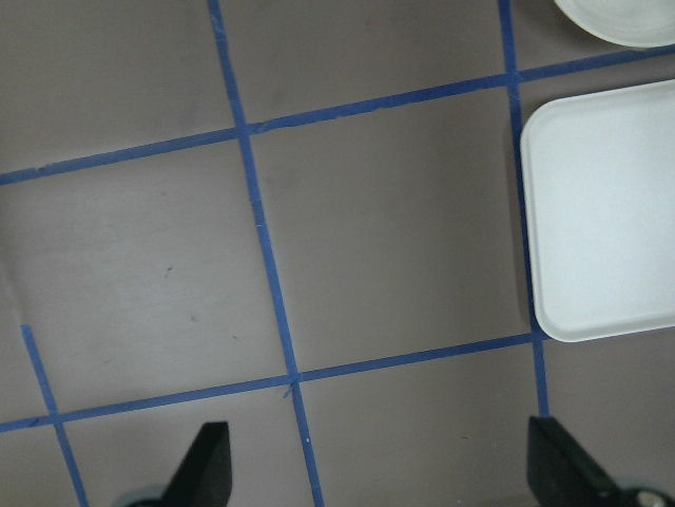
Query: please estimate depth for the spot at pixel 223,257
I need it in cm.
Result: 45.7 cm
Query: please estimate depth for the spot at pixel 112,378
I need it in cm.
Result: 48.4 cm
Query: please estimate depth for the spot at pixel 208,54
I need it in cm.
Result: 41.9 cm
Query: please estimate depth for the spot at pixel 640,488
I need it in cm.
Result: 50.8 cm
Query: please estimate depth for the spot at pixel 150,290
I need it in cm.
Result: 46.4 cm
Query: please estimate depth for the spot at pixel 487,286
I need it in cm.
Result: 46.2 cm
